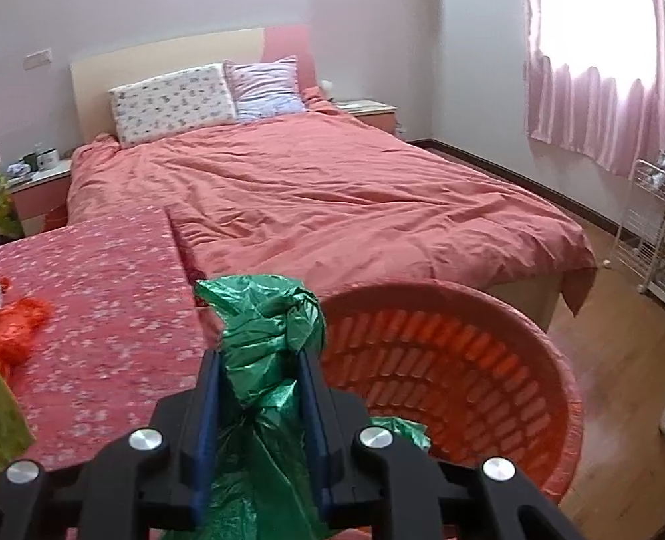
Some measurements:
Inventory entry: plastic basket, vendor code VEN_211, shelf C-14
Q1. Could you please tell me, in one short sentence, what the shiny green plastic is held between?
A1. The shiny green plastic is held between the two dark jaws of the gripper.

Q2. Camera-to-dark green plastic bag near <257, 494> range?
A2. 0.1 metres

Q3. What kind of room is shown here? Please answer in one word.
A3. Bedroom

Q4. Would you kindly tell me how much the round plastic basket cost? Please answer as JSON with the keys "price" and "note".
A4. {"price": null, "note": "The price cannot be told from the photo."}

Q5. How far away from the viewer does the surface at <530, 102> sit?
A5. 2.2 metres

Q6. Range to the orange basket near <497, 392>?
A6. 0.4 metres

Q7. distance from camera to the surface at <548, 32>?
A7. 1.9 metres

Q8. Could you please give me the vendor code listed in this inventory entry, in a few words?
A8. Vendor code VEN_211

